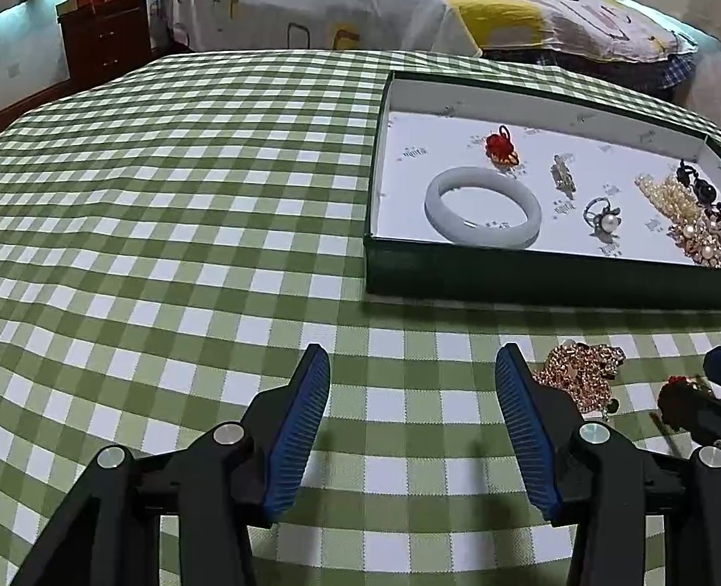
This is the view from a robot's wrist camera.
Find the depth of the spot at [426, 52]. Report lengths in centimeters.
47.5

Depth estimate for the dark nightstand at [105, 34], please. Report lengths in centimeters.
139.3

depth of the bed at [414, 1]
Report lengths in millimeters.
499

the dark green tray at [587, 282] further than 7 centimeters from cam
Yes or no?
Yes.

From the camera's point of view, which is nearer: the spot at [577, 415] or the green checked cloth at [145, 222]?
spot at [577, 415]

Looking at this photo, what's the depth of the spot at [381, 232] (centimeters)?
21.9

